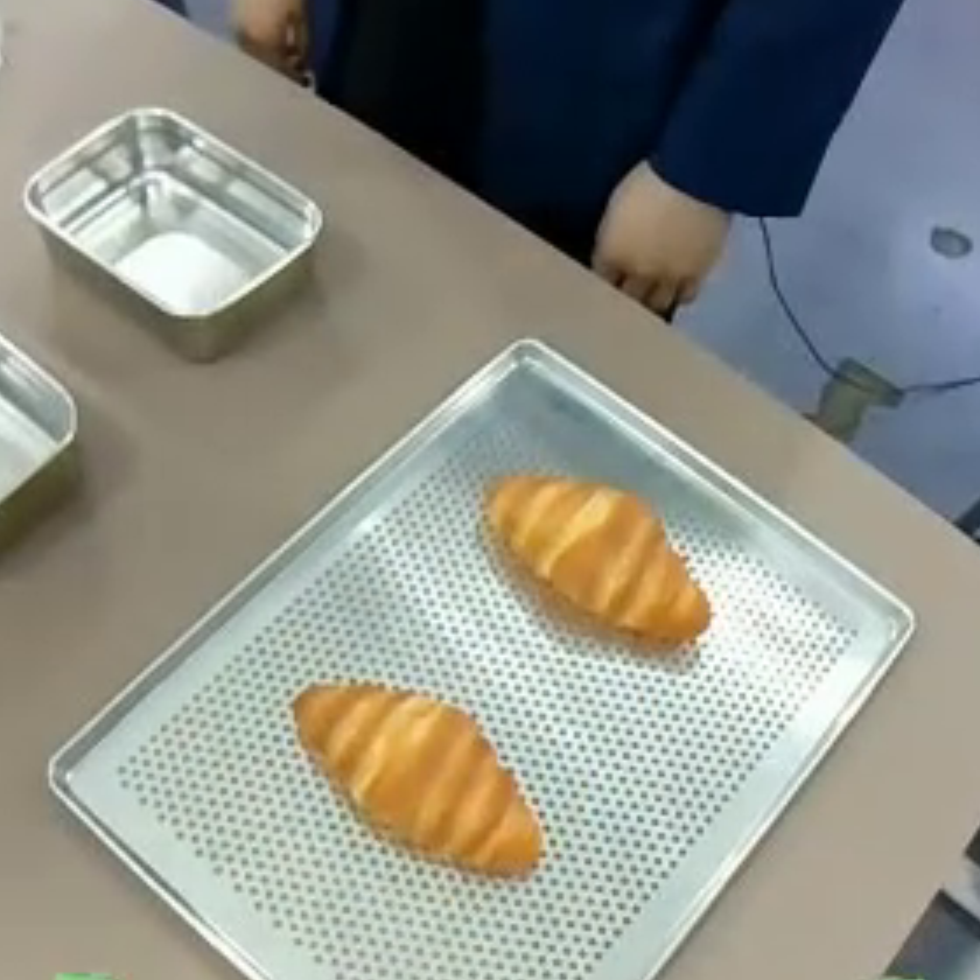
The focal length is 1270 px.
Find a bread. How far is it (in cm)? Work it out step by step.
Position in the image: (407, 757)
Endpoints: (336, 686), (524, 874)
Size in pixels = sqrt((524 - 336)^2 + (874 - 686)^2) = 266 px
Real size: about 13.5 cm
Depth = focal length * real size / size in pixels = 1270 * 13.5 / 266 = 64.5 cm
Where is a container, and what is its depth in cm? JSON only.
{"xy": [152, 204], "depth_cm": 83.2}
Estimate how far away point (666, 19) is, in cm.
75.0
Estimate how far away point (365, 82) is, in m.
0.896
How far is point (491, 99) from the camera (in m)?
0.856
